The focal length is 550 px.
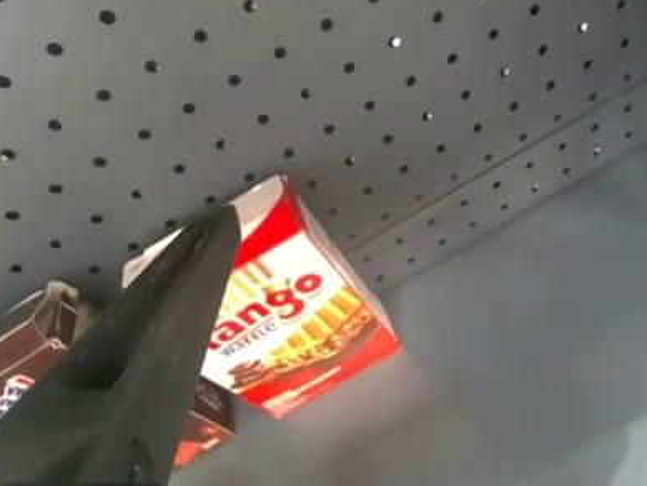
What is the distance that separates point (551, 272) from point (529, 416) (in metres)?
0.10

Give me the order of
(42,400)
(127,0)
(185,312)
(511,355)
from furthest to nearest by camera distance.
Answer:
(511,355) > (127,0) > (185,312) > (42,400)

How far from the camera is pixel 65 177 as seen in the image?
0.922ft

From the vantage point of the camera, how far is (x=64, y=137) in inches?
10.55

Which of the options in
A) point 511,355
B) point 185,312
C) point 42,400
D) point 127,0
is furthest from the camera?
point 511,355

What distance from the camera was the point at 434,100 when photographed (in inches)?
11.83

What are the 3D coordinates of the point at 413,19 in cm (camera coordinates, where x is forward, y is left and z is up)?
(26.8, -4.4, 10.9)

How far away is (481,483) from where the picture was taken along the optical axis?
0.28 metres

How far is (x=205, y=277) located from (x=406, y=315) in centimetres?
27.6

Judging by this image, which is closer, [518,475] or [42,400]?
[42,400]

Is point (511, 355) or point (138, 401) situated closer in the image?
point (138, 401)

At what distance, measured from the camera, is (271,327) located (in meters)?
0.30

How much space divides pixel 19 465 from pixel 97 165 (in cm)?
23.1

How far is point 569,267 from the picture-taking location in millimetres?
334

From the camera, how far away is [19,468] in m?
0.07

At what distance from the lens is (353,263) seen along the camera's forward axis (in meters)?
0.36

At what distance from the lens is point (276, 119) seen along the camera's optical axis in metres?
0.29

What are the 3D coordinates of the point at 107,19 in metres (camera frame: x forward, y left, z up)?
(0.240, 0.086, 0.090)

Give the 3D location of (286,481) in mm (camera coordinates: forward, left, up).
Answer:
(342, 22, -148)

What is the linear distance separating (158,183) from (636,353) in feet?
0.90

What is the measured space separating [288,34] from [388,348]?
0.648 feet

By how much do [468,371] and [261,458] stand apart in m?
0.15

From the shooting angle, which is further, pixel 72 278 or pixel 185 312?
pixel 72 278
